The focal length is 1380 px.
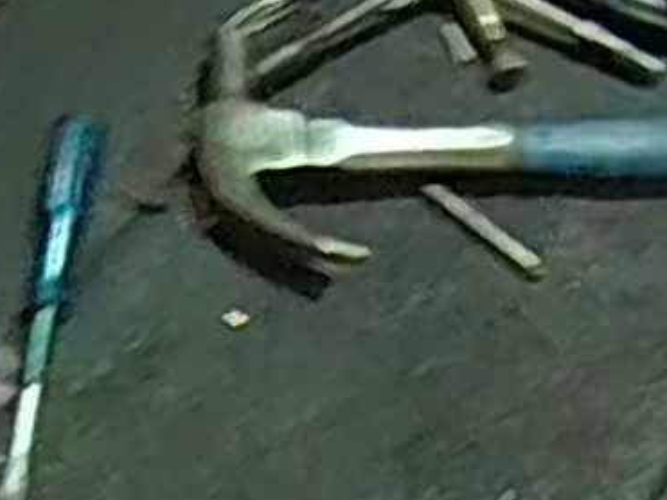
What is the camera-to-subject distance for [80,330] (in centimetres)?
64.2

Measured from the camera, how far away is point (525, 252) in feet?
2.188

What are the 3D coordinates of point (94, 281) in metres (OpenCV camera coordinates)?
(-0.114, 0.015, 0.655)

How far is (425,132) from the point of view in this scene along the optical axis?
2.216ft

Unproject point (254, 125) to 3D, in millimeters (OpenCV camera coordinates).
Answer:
(-38, -60, 661)

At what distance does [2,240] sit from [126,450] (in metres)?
0.131

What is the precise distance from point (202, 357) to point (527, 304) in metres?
0.157

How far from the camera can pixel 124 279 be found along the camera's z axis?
657 mm

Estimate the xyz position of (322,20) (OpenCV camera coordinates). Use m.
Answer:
(-0.006, -0.122, 0.740)

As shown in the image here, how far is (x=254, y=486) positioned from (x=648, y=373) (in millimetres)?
194

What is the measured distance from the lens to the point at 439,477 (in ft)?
2.038

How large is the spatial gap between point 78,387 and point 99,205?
0.093m

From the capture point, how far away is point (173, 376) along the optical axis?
641mm

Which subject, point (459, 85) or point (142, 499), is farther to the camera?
point (459, 85)

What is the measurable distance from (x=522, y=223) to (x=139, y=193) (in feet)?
0.613

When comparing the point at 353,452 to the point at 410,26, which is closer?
the point at 353,452

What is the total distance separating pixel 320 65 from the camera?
71.6 cm

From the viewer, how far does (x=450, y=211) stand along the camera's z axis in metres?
0.677

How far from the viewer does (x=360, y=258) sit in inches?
26.32

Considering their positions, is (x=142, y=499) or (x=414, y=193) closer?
(x=142, y=499)

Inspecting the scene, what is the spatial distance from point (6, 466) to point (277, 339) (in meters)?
0.139
